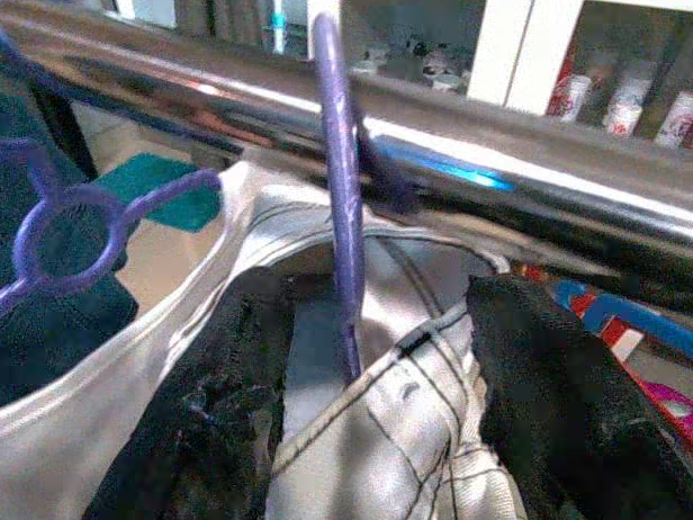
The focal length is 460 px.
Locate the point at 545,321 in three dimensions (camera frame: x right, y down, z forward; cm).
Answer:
(3.4, 1.0, 7.8)

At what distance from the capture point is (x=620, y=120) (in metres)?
0.702

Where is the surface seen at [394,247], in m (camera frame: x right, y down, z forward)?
(0.013, -0.004, 0.129)

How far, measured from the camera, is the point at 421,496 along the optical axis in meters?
0.091

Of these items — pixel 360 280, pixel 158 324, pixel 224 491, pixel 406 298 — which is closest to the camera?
pixel 224 491

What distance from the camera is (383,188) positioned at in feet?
0.288

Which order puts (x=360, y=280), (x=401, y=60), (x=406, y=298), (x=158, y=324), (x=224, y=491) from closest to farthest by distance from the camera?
(x=224, y=491), (x=360, y=280), (x=406, y=298), (x=158, y=324), (x=401, y=60)

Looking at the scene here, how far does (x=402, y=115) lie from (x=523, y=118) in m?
0.022

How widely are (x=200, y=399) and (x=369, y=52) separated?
37.04 inches

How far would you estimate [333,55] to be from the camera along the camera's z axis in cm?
8.0

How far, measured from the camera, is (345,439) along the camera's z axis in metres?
0.090

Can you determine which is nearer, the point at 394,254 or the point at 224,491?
the point at 224,491

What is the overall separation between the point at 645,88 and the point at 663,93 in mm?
30

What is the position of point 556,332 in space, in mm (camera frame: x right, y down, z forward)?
(34, 12, 74)

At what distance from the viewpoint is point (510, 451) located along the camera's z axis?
0.076 metres

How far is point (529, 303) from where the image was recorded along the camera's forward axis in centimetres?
8.4

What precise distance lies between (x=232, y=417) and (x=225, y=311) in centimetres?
2.1

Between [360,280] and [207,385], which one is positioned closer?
[207,385]

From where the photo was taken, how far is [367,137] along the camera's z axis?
8.4cm

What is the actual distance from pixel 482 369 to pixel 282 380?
1.64 inches

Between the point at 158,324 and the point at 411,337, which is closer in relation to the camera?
the point at 411,337

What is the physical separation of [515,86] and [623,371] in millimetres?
725

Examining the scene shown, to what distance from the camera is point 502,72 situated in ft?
2.280
